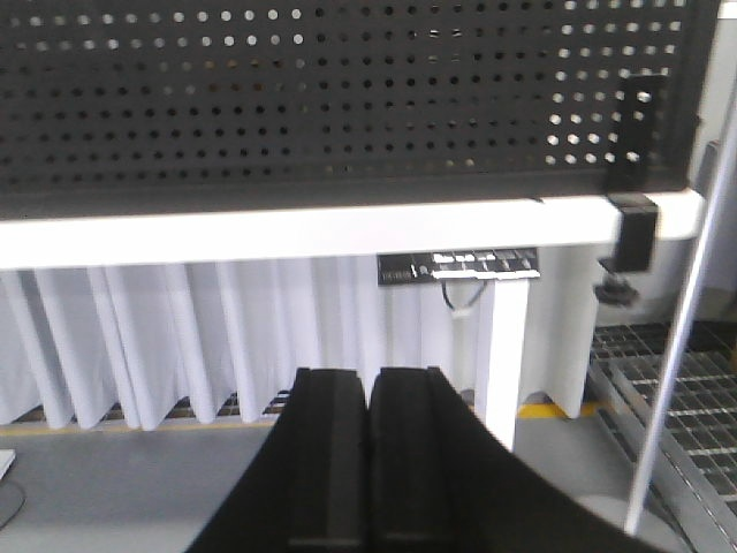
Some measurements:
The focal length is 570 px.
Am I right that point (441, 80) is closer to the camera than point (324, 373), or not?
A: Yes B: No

B: No

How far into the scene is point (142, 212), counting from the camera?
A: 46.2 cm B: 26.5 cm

A: 46.2 cm

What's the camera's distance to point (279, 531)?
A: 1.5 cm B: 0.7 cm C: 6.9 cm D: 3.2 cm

C: 6.9 cm

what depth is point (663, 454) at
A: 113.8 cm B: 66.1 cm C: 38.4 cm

A: 113.8 cm

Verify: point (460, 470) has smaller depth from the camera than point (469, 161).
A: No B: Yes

B: Yes

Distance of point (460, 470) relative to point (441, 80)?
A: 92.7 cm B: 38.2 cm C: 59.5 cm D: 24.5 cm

B: 38.2 cm

